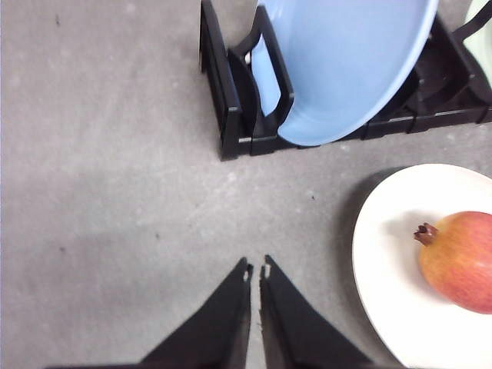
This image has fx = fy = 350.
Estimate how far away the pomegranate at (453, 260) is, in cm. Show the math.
Real span ≈ 6.7 cm
Endpoints: (453, 214), (453, 301)
Span in the image = 301 - 214 = 87 px
Distance = focal length · real span / span in the image = 350 · 6.7 / 87 = 27.0 cm
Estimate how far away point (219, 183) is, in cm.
33.1
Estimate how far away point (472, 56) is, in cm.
41.1
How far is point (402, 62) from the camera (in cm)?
23.0
